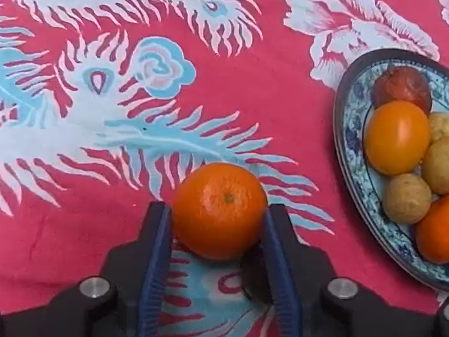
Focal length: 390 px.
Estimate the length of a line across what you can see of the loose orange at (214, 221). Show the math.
Real size ≈ 3.4 cm
Edge pixels: (206, 259), (228, 163)
Size in the image = sqrt((228 - 206)^2 + (259 - 163)^2) = 98 px
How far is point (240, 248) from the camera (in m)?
0.126
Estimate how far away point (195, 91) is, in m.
0.181
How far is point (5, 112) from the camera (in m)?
0.149
